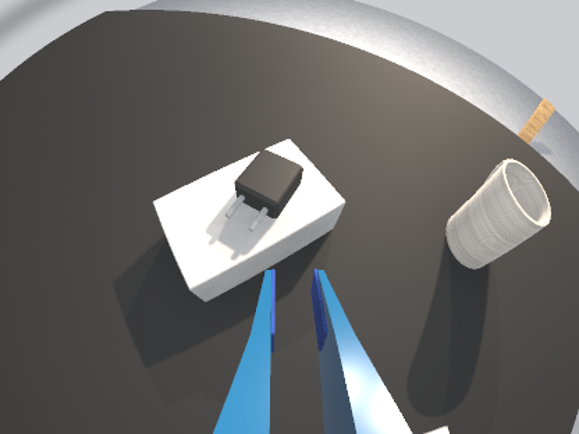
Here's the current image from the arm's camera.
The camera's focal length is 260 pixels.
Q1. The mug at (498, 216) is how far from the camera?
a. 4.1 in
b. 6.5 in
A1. b

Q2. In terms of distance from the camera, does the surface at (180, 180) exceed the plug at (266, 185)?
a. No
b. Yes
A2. b

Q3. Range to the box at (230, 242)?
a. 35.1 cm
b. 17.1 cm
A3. b

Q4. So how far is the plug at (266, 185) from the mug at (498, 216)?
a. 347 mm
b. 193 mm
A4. b

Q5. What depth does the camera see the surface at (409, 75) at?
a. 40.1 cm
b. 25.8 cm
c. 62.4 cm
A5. a

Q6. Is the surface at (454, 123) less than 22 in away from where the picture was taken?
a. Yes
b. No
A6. a

